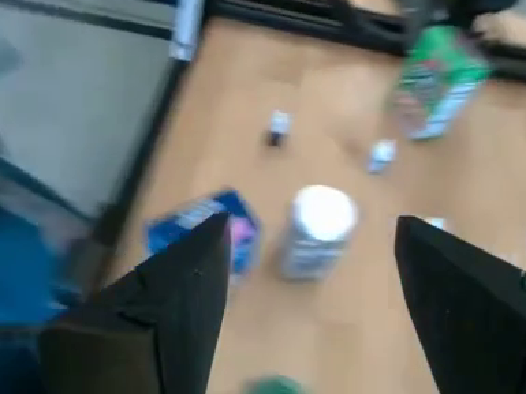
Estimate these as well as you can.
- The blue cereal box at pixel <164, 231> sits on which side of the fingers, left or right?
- To bring the tool in line with the blue cereal box at pixel <164, 231>, nudge it left.
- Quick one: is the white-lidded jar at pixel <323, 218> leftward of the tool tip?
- nope
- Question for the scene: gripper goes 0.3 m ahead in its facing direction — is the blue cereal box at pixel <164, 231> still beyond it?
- nope
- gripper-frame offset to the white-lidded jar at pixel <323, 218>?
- Measured from the fingertips in the gripper frame, the white-lidded jar at pixel <323, 218> lies 0.026 m right, 0.113 m down and 0.219 m forward.
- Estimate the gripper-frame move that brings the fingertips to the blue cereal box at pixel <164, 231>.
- Measured from the fingertips in the end effector's frame, the blue cereal box at pixel <164, 231> lies 0.088 m left, 0.098 m down and 0.173 m forward.
